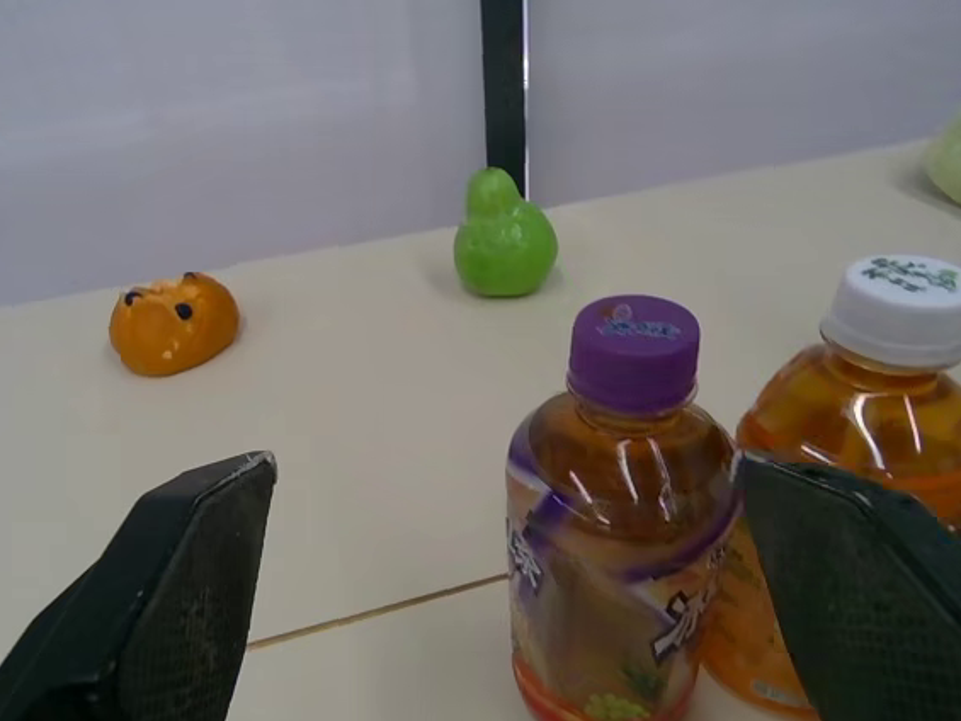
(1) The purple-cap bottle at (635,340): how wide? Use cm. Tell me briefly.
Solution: The purple-cap bottle at (635,340): about 2.8 cm.
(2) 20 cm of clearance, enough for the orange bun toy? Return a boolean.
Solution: true
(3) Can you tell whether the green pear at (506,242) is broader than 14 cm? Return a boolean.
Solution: false
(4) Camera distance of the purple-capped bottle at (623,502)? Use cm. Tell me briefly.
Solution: Somewhere near 16.1 cm.
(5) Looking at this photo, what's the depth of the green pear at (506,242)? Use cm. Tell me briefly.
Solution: Maybe 45.8 cm.
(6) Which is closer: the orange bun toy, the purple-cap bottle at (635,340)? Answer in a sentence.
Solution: That would be the purple-cap bottle.
